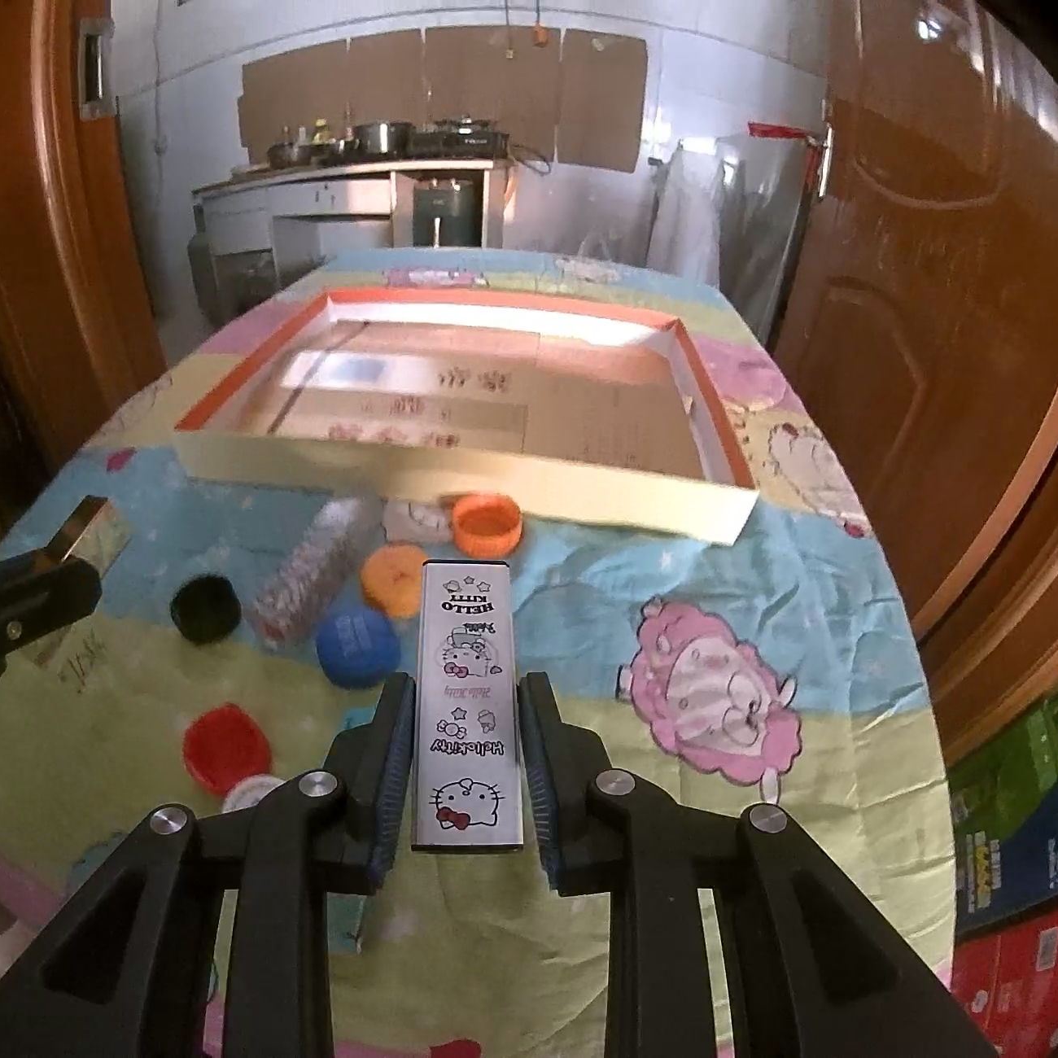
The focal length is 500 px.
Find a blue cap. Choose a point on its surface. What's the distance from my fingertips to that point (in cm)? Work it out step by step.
Where the fingertips would meet: pixel (475, 695), depth ≈ 12.9 cm
Blue cap: pixel (356, 640), depth ≈ 17.0 cm
Ahead = object depth - fingertip depth = 17.0 - 12.9 = 4.1 cm
Right of the fingertips ≈ -4.1 cm
Down from the fingertips ≈ -0.7 cm
Distance = sqrt(ahead^2 + right^2 + down^2) = sqrt(4.1^2 + (-4.1)^2 + (-0.7)^2) = 5.8 cm
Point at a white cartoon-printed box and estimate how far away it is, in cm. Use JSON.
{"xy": [469, 754], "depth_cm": 10.8}
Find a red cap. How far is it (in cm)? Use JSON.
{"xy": [225, 747], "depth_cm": 14.6}
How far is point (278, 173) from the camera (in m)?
1.328
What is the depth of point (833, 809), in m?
0.133
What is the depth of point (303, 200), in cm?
141.2
